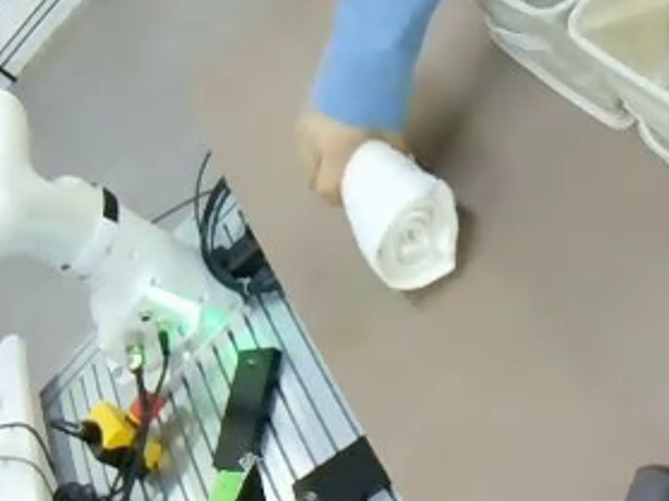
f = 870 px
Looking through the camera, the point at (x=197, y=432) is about 106.2 cm away.
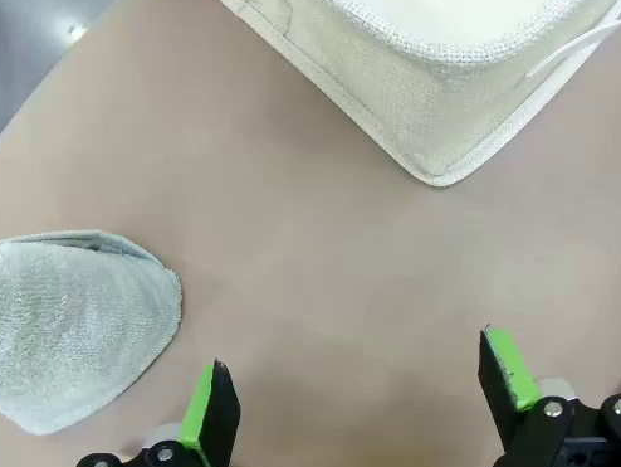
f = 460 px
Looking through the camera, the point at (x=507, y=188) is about 23.4 cm away.
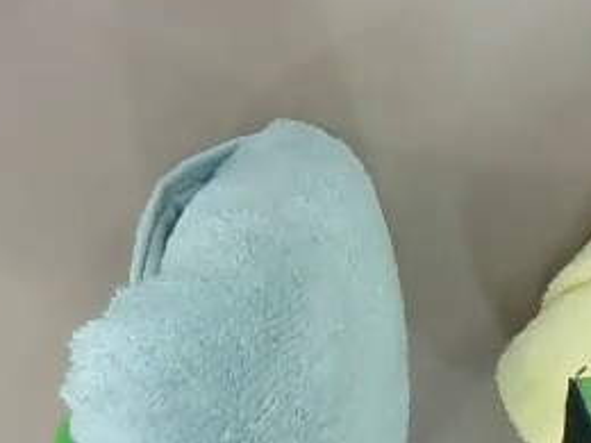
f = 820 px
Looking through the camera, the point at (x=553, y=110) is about 29.6 cm away.
